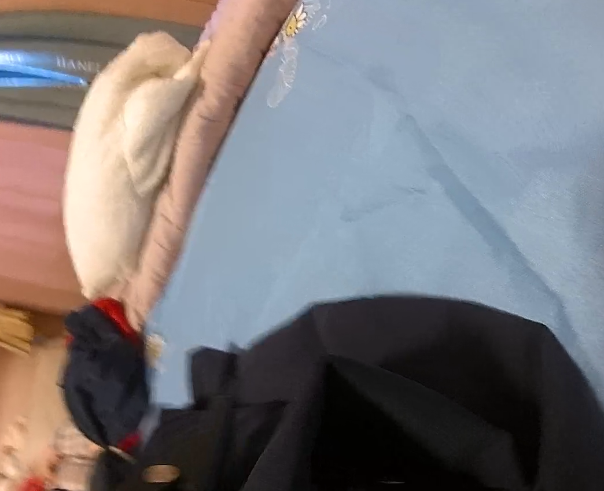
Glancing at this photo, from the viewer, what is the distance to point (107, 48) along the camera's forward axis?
83.5cm

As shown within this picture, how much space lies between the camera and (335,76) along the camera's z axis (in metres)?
0.190

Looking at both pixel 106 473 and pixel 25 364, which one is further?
pixel 25 364

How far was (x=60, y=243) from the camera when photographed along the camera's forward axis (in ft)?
3.905

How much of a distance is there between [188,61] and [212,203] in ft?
0.668

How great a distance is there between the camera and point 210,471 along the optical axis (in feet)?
0.247

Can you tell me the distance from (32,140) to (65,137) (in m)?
0.123

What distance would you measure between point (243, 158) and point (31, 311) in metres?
1.570

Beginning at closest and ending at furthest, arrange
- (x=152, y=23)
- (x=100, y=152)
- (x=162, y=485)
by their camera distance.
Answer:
(x=162, y=485) → (x=100, y=152) → (x=152, y=23)

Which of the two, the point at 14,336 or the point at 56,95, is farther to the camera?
the point at 14,336

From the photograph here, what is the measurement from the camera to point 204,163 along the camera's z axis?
1.482 ft

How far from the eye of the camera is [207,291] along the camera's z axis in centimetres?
34.2

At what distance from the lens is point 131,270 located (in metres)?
0.592

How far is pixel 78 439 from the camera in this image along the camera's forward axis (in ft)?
2.913

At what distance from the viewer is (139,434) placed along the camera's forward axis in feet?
1.942

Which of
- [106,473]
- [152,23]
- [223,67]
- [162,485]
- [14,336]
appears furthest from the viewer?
[14,336]

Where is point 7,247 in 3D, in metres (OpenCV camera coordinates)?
(-1.166, -0.061, 1.105)

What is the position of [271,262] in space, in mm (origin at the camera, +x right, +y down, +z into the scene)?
(-19, 11, 222)

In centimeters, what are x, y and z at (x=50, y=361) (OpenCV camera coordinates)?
(-112.6, 46.4, 127.1)

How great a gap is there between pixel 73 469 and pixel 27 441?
1.378 feet

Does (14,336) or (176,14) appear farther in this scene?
(14,336)

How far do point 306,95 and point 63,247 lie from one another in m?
1.354

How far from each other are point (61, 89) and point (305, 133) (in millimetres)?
1059
